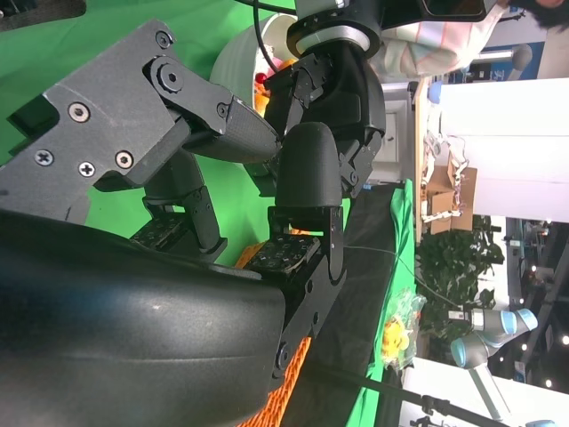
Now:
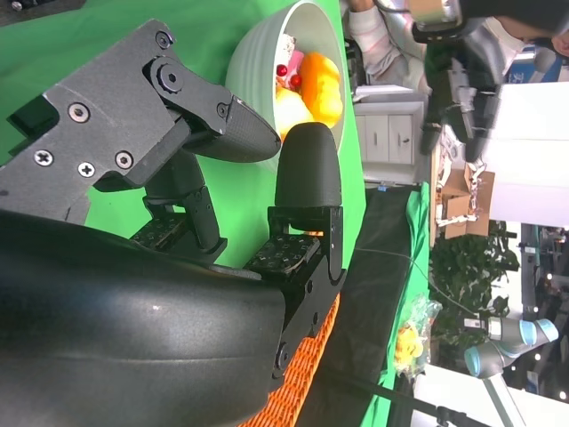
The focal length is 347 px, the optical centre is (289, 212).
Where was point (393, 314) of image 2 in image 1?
[379, 309]
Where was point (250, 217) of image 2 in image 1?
[235, 218]
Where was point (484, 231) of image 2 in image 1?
[469, 226]
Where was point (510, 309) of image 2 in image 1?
[496, 301]
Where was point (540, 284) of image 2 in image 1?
[525, 276]
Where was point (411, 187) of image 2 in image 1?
[395, 184]
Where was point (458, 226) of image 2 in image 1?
[443, 221]
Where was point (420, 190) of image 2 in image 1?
[403, 188]
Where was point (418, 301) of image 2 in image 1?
[403, 295]
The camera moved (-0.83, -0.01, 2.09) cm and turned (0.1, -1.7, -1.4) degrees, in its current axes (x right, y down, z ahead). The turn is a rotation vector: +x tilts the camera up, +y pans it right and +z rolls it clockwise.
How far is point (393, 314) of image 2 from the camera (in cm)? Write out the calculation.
In image 1: (379, 309)
Lens distortion: small
With the camera's turn undone = (379, 309) rotated by (-0.1, 1.7, 1.4) degrees = (388, 313)
Disparity in x = 388 - 393 = -5 px, too small to triangulate
Estimated depth ≈ 103.8 cm
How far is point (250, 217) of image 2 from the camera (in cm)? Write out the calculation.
In image 1: (235, 218)
Lens distortion: small
With the camera's turn undone = (235, 218) rotated by (-0.1, 1.7, 1.4) degrees = (245, 217)
Disparity in x = 245 - 250 = -5 px, too small to triangulate
Estimated depth ≈ 46.6 cm
